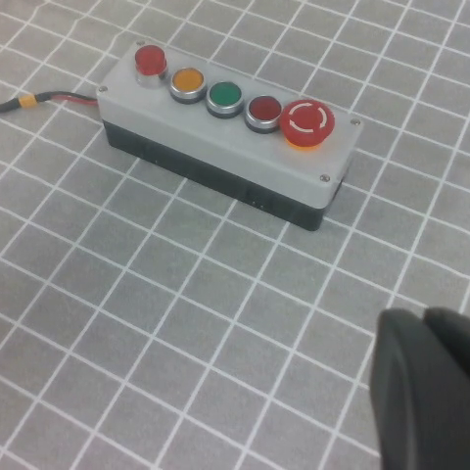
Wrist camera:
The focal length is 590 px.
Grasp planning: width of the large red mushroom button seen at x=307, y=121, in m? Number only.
0.038
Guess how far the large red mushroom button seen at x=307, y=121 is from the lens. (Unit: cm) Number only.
42.3
